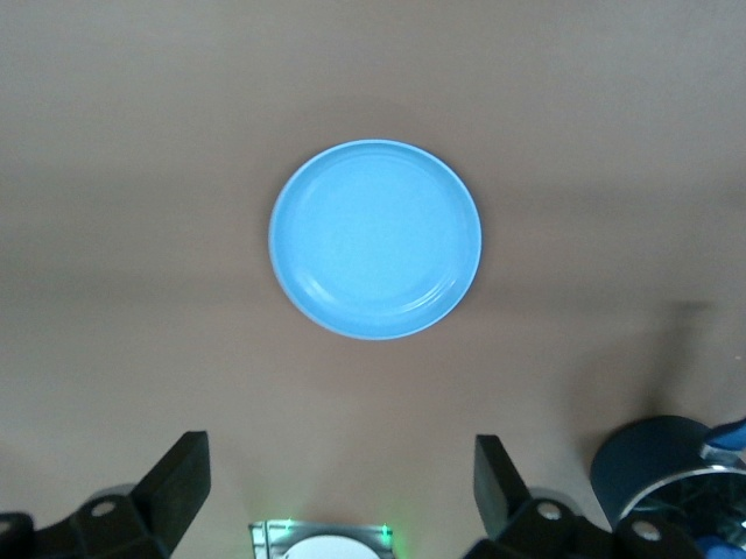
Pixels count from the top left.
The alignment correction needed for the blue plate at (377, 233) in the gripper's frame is 0.6 inches right and 2.9 inches up.
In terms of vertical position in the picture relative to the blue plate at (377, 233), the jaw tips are further down.
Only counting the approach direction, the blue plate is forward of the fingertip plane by 11.4 inches.
